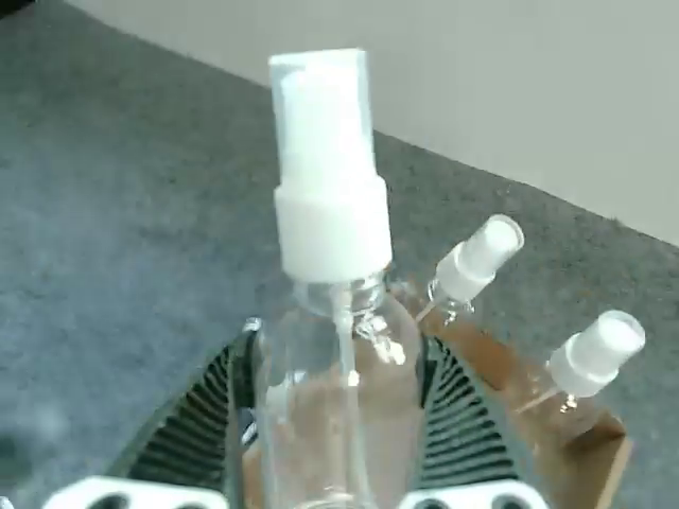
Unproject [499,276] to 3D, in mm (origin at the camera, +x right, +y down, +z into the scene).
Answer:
(112, 16, 363)

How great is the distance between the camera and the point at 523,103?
1.231ft

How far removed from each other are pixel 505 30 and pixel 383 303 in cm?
31.7

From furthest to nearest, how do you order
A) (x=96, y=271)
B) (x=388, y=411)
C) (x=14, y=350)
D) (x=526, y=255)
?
(x=526, y=255), (x=96, y=271), (x=14, y=350), (x=388, y=411)

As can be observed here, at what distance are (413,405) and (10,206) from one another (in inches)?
15.97

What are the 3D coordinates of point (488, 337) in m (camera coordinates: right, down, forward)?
(0.082, 0.050, 0.286)

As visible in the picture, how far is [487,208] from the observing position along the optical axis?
0.405 metres

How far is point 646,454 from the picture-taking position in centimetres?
28.7

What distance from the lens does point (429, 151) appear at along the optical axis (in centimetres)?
44.7

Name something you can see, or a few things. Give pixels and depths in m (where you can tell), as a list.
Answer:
- clear bottle (328, 414)
- capped bottle (472, 265): 0.206 m

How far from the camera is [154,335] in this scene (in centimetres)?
32.1

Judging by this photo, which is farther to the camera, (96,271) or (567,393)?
(96,271)

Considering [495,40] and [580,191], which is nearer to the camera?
[495,40]

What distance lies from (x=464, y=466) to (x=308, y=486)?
0.045 m

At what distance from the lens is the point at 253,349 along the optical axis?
10.9 cm

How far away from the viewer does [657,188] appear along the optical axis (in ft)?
1.204

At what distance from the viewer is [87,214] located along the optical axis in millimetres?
382

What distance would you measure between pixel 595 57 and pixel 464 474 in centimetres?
33.8
